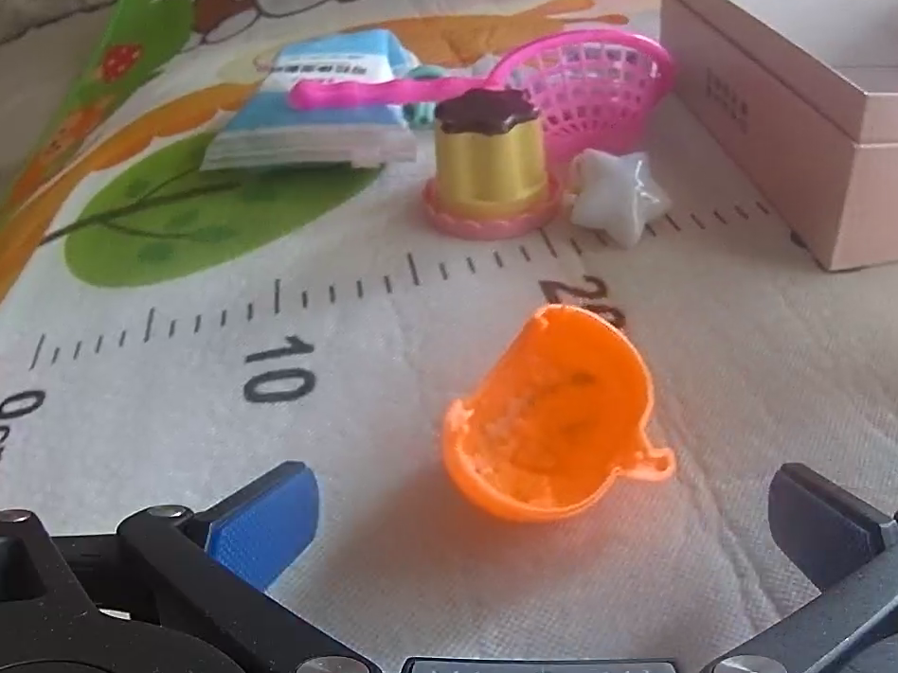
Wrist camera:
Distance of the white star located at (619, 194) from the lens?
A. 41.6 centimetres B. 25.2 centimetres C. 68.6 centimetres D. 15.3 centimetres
B
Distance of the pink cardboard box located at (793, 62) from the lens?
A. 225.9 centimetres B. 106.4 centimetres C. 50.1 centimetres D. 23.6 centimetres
D
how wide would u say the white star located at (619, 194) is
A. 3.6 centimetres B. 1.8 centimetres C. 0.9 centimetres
A
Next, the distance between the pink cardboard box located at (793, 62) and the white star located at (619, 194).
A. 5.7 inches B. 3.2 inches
B
